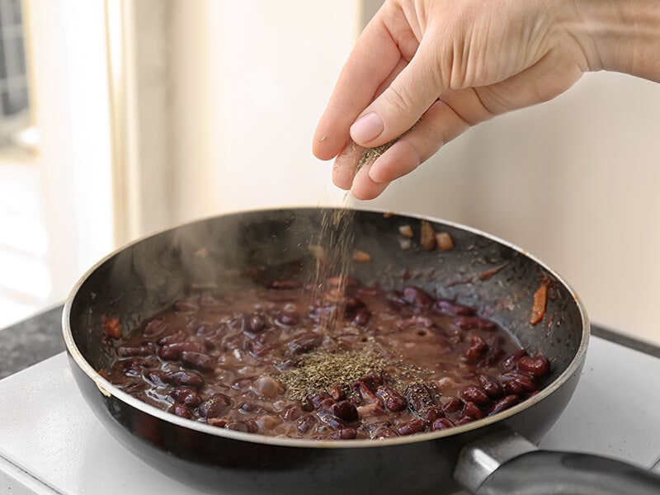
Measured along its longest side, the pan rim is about 260 millimeters.
